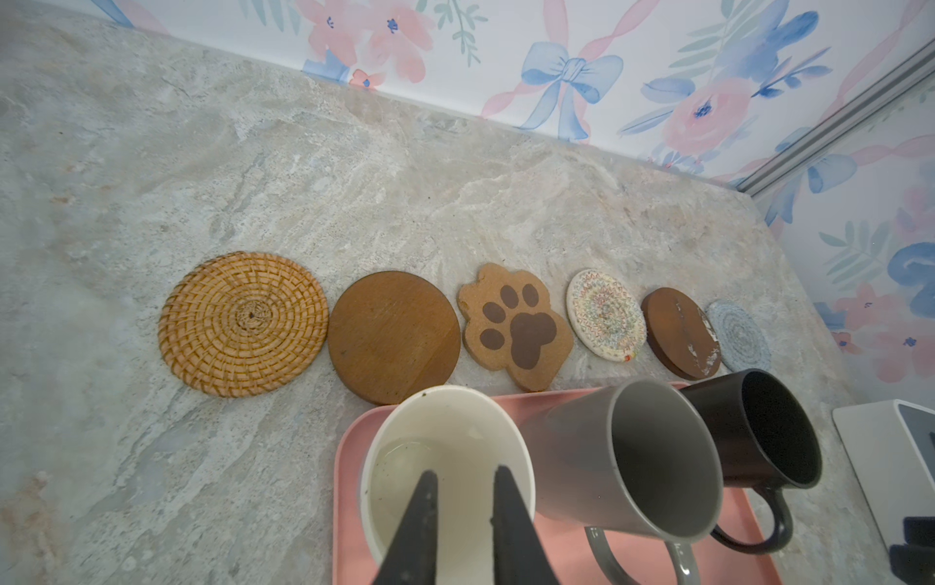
The side of the gripper that the grey mug at (634, 421) is on is the right.
The gripper's remaining advance to be level with the rattan coaster at (245, 313) is 15.4 centimetres.
To line up with the black mug at (751, 443), the gripper must shift right.
Measured at the fingertips, my distance to the brown round coaster at (394, 338) is 18.4 centimetres.
